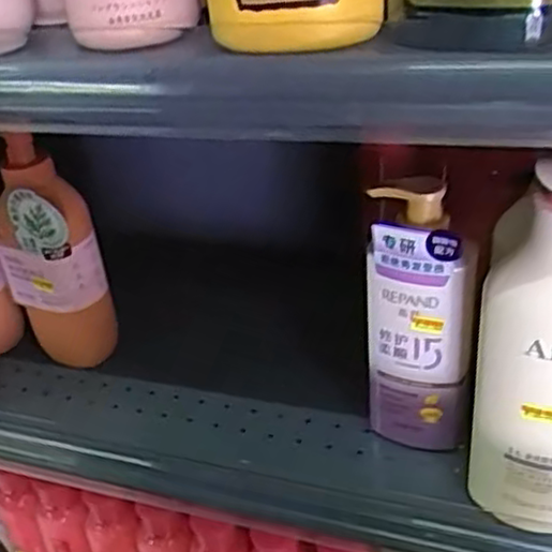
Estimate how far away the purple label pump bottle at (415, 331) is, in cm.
55.9
